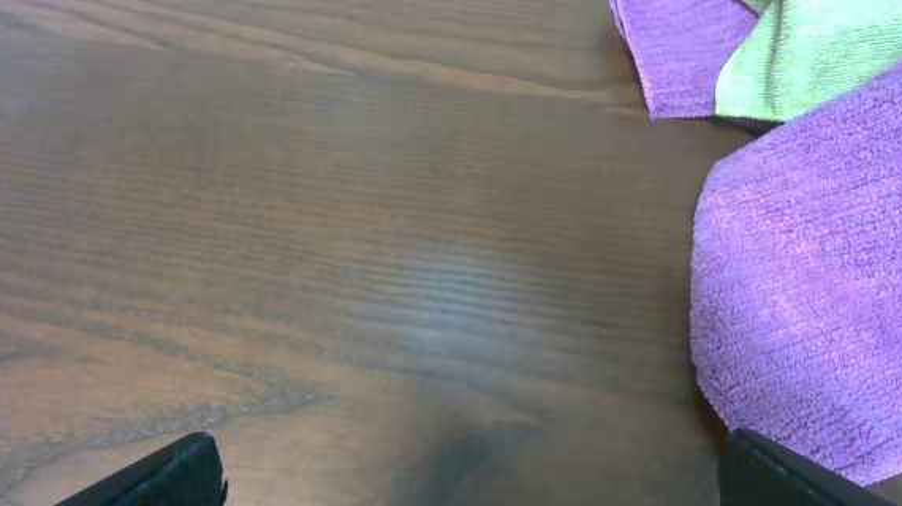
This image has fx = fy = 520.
(1) Tell me how far into the scene the purple cloth seen at (834, 253) sits, measured from the camera. In cm, please. Format: JSON
Solution: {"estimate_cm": 22.0}
(2) The purple cloth seen at (834, 253) is to the right of the end effector, true? Format: JSON
Solution: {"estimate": true}
